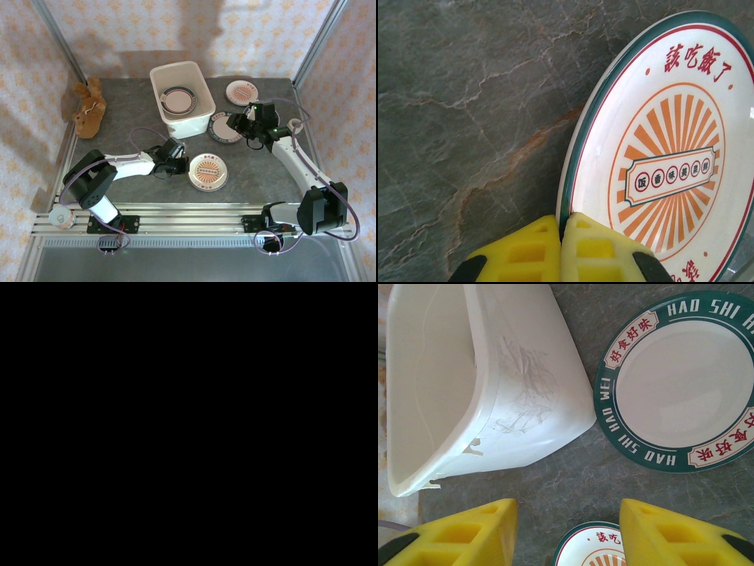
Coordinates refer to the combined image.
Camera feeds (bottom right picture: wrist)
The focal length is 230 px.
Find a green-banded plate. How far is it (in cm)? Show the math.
Location: (683, 384)
Edges: (673, 296), (673, 472)
Apparent span = 472 - 296 = 176 px
Real span ≈ 17.8 cm
Depth = focal length × real span / apparent span = 230 × 17.8 / 176 = 23.3 cm
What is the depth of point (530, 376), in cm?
20.1
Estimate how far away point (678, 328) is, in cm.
23.8
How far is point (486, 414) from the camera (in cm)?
15.4
